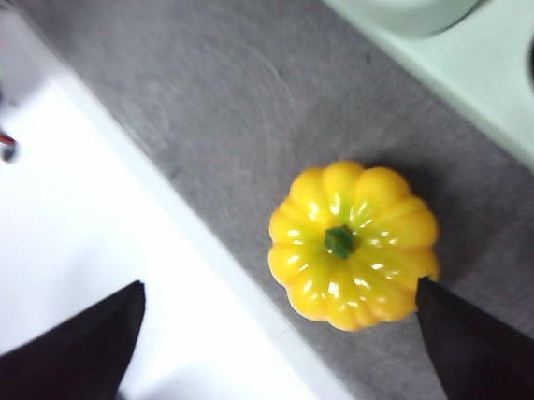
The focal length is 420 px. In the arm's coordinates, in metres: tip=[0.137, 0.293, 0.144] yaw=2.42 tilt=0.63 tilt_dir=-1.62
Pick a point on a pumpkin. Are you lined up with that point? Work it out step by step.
Pumpkin: at (353, 244)
Going straight down, the gripper lands at: (344, 275)
Gap right in the image ≈ 0.004 m
Gap up in the image ≈ 0.014 m
Image right, in the arm's axes = (cos(yaw), sin(yaw)) = (cos(2.42), sin(2.42)) = (-0.751, 0.661)
Image up, in the arm's axes = (-sin(yaw), cos(yaw)) = (-0.661, -0.751)
Move = gap right × image right + gap up × image up = 0.004 × (-0.751, 0.661) + 0.014 × (-0.661, -0.751) = (-0.012, -0.008) m
Goal = tip + move = (0.137, 0.293) + (-0.012, -0.008) = (0.125, 0.285) m
Distance to move = √((-0.012)² + (-0.008)²) = 0.014 m
Lined up (within 0.02 m)? 0.014 < 0.02, so yes
